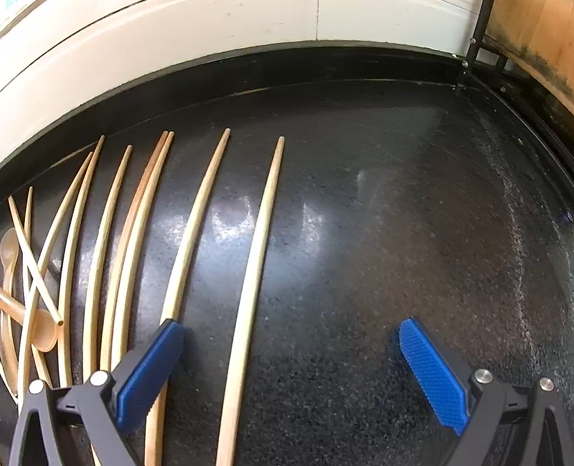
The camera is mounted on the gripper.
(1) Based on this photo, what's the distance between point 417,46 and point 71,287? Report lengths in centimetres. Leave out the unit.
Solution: 39
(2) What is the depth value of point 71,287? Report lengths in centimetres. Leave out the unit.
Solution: 12
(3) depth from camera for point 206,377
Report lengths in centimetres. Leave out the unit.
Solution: 10
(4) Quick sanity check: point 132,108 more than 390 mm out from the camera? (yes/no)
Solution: no
